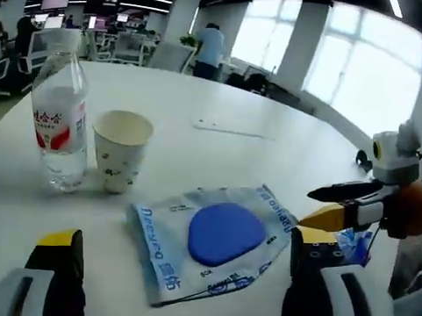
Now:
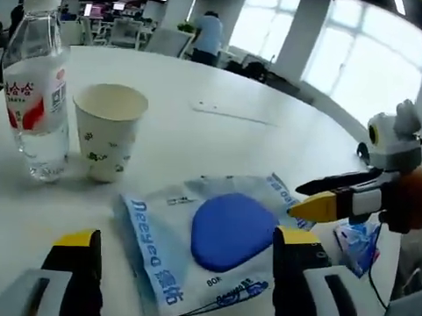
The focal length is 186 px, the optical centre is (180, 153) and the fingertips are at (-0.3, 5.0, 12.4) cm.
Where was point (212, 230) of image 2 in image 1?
[206, 232]
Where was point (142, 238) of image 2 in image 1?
[149, 237]
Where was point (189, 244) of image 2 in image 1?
[186, 243]
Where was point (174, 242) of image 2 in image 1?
[174, 241]
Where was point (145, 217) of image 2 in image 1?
[151, 220]
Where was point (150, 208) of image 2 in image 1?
[155, 214]
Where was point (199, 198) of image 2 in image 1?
[195, 206]
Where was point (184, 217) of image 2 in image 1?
[183, 221]
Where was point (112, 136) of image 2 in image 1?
[125, 156]
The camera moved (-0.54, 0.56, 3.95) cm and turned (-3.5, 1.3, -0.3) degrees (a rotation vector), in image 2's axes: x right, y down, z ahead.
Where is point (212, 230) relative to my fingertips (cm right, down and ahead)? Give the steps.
Match in image 1: (206, 232)
Lens distortion: small
Without the rotation = (206, 232) rotated by (3.5, -1.3, 0.3) degrees = (201, 219)
Parallax in x = 201 - 212 = -11 px
Pixels from centre = 201 - 180 = 21 px
Depth = (focal length * move right - pixels from centre * move ahead) / parallax = (186 * (-0.54) - 21 * 3.95) / (-11) = (-100.44 - 82.95) / (-11) = -183.39 / (-11) = 16.7 cm
Right of the camera: about 3.1 cm
Down from the camera: about 7.4 cm
Offset = (right, down, depth) - fingertips = (3.1, 7.4, 16.7) - (-0.3, 5.0, 12.4) = (3.4, 2.4, 4.3) cm
Between the fingers? no
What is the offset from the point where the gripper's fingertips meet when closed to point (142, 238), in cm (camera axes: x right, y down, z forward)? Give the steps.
Match in image 1: (149, 237)
Lens distortion: too large to triangulate
Depth: about 12.7 cm
Right of the camera: about -2.9 cm
Down from the camera: about 6.4 cm
Offset = (right, down, depth) - fingertips = (-2.9, 6.4, 12.7) - (-0.3, 5.0, 12.4) = (-2.6, 1.4, 0.3) cm
Between the fingers? maybe
